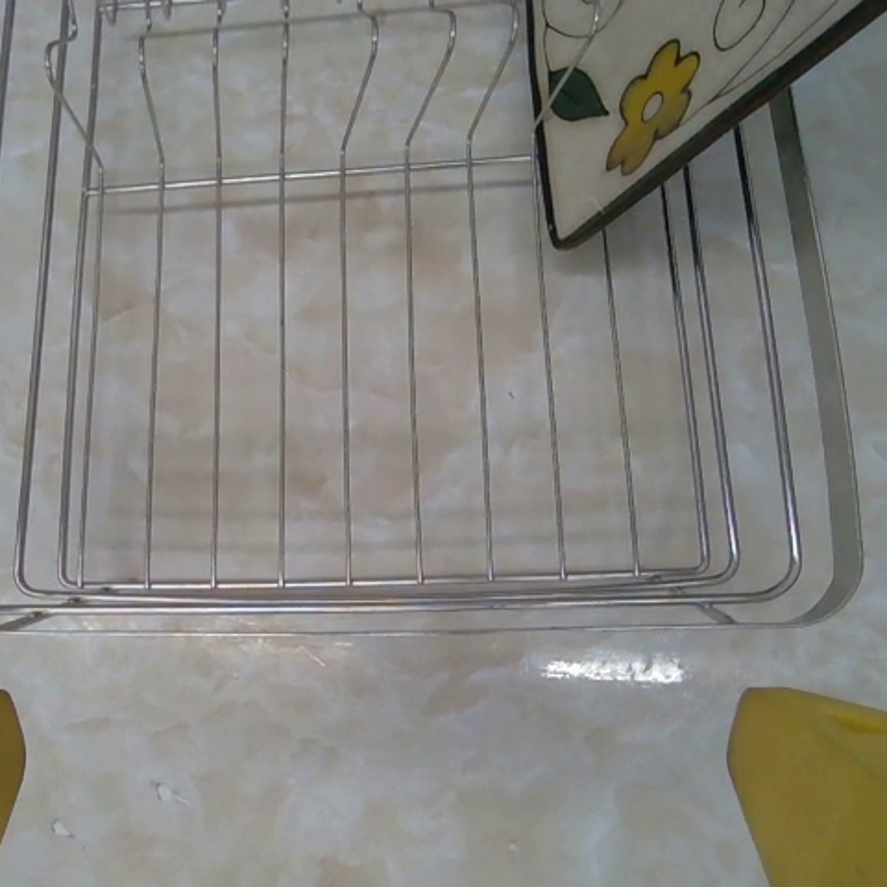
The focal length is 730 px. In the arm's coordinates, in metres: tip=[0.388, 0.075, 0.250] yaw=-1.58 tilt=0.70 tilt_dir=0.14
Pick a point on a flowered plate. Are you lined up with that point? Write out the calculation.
Flowered plate: at (669, 72)
Spot straight below the gripper: (437, 654)
Error right in the picture ~ 0.095 m
Error up in the picture ~ 0.211 m
Picture right, in the arm's axes = (cos(yaw), sin(yaw)) = (cos(-1.58), sin(-1.58)) = (-0.009, -1.000)
Picture up, in the arm's axes = (-sin(yaw), cos(yaw)) = (1.000, -0.009)
Move = error right * picture right + error up * picture up = 0.095 * (-0.009, -1.000) + 0.211 * (1.000, -0.009) = (0.210, -0.097) m
Target = tip + move = (0.388, 0.075) + (0.210, -0.097) = (0.598, -0.022) m
Length of the move = sqrt(0.210**2 + (-0.097)**2) = 0.231 m
Lined up (within 0.02 m)? 0.231 >= 0.02, so no
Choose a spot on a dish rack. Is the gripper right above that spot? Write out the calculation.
Dish rack: at (257, 361)
Spot straight below the gripper: (437, 654)
Error right in the picture ~ -0.085 m
Error up in the picture ~ 0.141 m
Picture right, in the arm's axes = (cos(yaw), sin(yaw)) = (cos(-1.58), sin(-1.58)) = (-0.009, -1.000)
Picture up, in the arm's axes = (-sin(yaw), cos(yaw)) = (1.000, -0.009)
Move = error right * picture right + error up * picture up = -0.085 * (-0.009, -1.000) + 0.141 * (1.000, -0.009) = (0.142, 0.084) m
Target = tip + move = (0.388, 0.075) + (0.142, 0.084) = (0.530, 0.159) m
Length of the move = sqrt(0.142**2 + 0.084**2) = 0.165 m
Lined up (within 0.02 m)? 0.165 >= 0.02, so no
